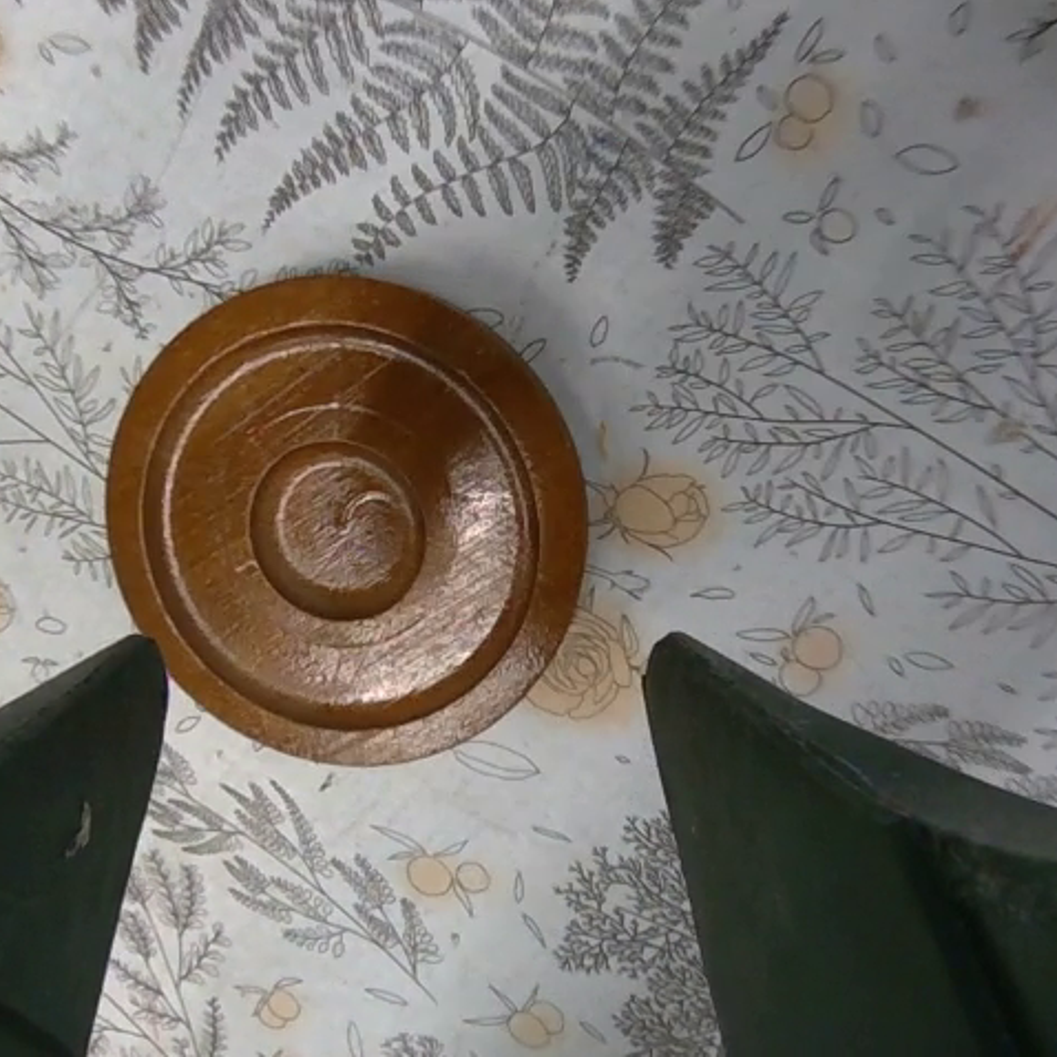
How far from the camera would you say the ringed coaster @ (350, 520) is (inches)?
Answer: Depth: 8.3 in.
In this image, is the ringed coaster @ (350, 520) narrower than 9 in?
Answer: Yes.
